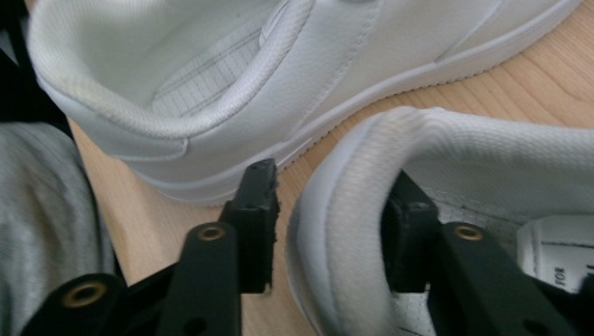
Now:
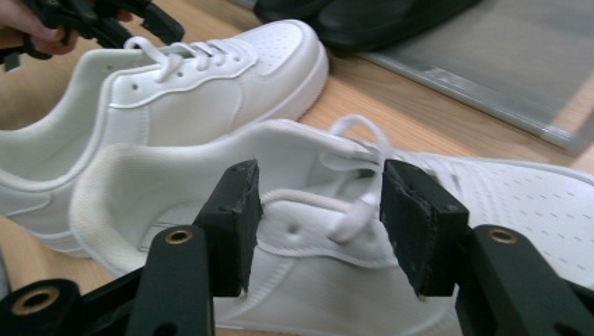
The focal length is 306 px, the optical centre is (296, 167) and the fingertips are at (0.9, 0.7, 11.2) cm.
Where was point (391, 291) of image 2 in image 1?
out of view
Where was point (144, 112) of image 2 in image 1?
[374, 13]
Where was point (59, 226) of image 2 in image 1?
[186, 176]
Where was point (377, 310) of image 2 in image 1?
out of view
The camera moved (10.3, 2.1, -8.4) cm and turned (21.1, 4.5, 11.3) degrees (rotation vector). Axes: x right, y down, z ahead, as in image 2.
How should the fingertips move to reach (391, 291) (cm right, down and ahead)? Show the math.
Same point in image 1: out of view, so can't triangulate
Depth ~ 12.1 cm
Right of the camera = (x - centre x) * depth / focal length = (391 - 296) * 12.1 / 306 = 3.8 cm
Down from the camera = (y - centre y) * depth / focal length = (291 - 167) * 12.1 / 306 = 4.9 cm
From the fingertips = (right, down, depth) - fingertips = (3.8, 4.9, 12.1) - (0.9, 0.7, 11.2) = (2.9, 4.2, 0.9) cm
Between the fingers? no
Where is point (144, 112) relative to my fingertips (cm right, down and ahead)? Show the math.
Same point in image 1: (374, 13)
Lens distortion: small
Corrected for the turn = (374, 13) rotated by (-21.1, -4.5, -11.3) degrees = (324, 129)
Disparity in x = 324 - 144 = 180 px
Pixels from centre = 324 - 296 = 28 px
Depth = (focal length * move right - pixels from centre * move ahead) / disparity = (306 * 10.3 - 28 * (-8.4)) / 180 = (3151.8 - (-235.2)) / 180 = 3387 / 180 = 18.8 cm
Right of the camera = (x - centre x) * depth / focal length = (144 - 296) * 18.8 / 306 = -9.3 cm
Down from the camera = (y - centre y) * depth / focal length = (112 - 167) * 18.8 / 306 = -3.4 cm
From the fingertips = (right, down, depth) - fingertips = (-9.3, -3.4, 18.8) - (0.9, 0.7, 11.2) = (-10.2, -4.1, 7.6) cm
Between the fingers? no
